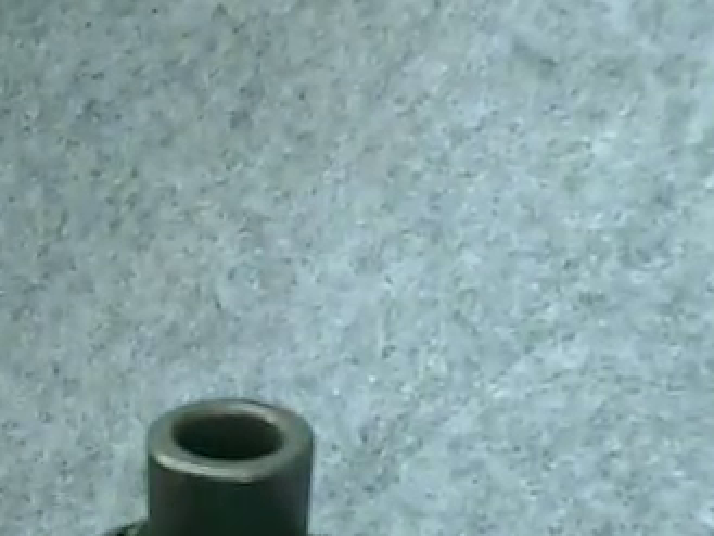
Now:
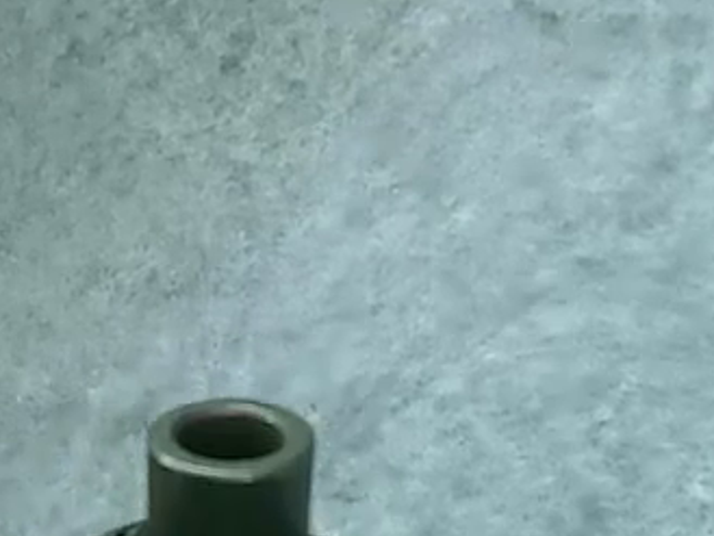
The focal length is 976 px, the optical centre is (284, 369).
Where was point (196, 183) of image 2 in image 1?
[210, 235]
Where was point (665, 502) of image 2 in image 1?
[676, 530]
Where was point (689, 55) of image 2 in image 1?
[683, 93]
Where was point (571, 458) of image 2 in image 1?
[583, 491]
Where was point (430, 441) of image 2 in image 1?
[445, 480]
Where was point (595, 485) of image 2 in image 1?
[607, 515]
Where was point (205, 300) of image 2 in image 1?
[223, 348]
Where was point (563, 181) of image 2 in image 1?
[563, 220]
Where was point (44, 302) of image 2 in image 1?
[69, 356]
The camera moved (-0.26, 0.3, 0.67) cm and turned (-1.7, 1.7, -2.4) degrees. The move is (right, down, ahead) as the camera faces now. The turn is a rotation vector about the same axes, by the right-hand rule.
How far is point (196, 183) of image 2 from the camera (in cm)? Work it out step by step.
Match in image 1: (210, 235)
Lens distortion: small
Without the rotation = (210, 235) rotated by (1.7, -1.7, 2.4) degrees = (187, 201)
Parallax in y = 201 - 183 = 18 px
Pixels from centre = 201 - 369 = -168 px
Depth = (focal length · move down - pixels from centre · move ahead) / parallax = (976 · 0.3 - (-168) · 0.67) / 18 = (292.8 - (-112.56)) / 18 = 405.36 / 18 = 22.5 cm
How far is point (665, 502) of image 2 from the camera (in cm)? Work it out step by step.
Match in image 1: (676, 530)
Lens distortion: small
Without the rotation = (676, 530) rotated by (1.7, -1.7, 2.4) degrees = (635, 514)
Parallax in x = 635 - 665 = -30 px
Pixels from centre = 635 - 284 = 351 px
Depth = (focal length · move right - pixels from centre · move ahead) / parallax = (976 · (-0.26) - 351 · 0.67) / (-30) = (-253.76 - 235.17) / (-30) = -488.93 / (-30) = 16.3 cm
